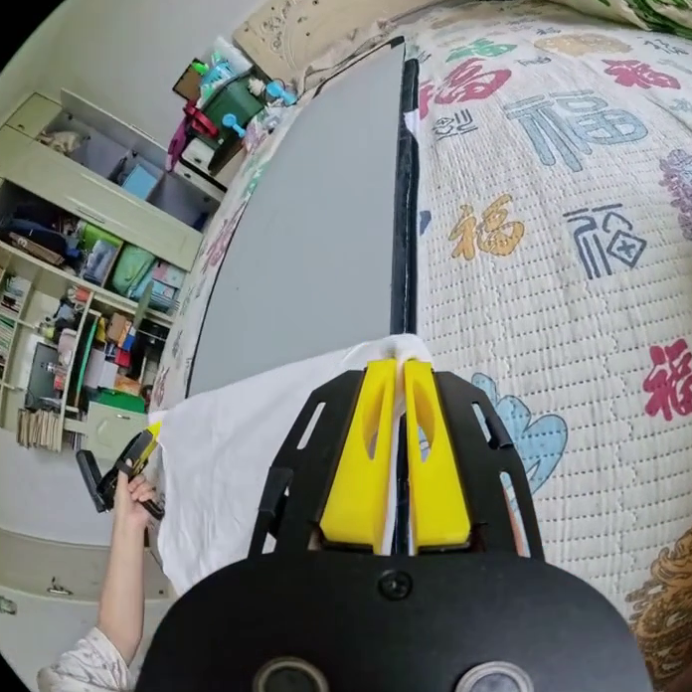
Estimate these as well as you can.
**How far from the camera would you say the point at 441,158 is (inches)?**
11.2 in

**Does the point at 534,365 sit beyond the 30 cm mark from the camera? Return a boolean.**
False

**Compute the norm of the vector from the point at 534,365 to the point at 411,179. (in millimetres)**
252 mm

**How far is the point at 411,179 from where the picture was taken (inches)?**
11.5 in

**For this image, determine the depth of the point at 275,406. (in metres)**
0.299 m

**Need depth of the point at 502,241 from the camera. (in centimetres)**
20.4 cm

